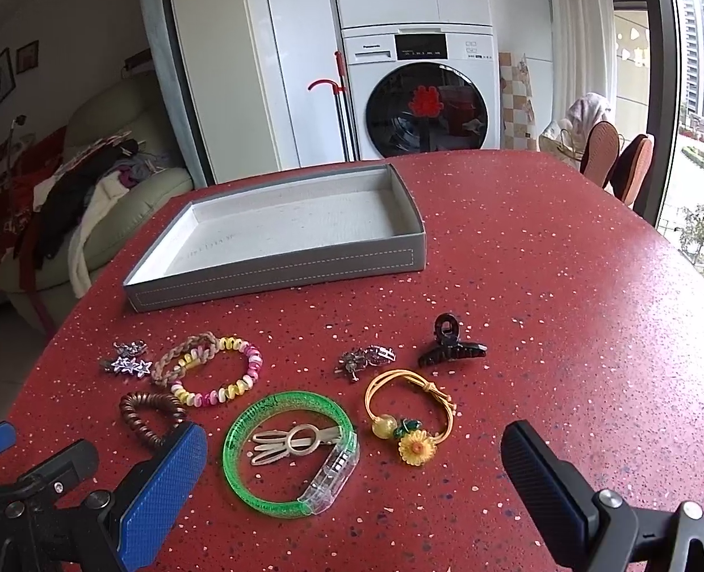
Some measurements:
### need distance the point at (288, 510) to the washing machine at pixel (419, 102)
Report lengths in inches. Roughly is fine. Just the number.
56

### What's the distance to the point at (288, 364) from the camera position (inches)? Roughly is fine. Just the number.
9

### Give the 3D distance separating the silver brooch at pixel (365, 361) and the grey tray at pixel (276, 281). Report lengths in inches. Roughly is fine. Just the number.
5

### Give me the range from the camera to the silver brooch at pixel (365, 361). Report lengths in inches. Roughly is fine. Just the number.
8

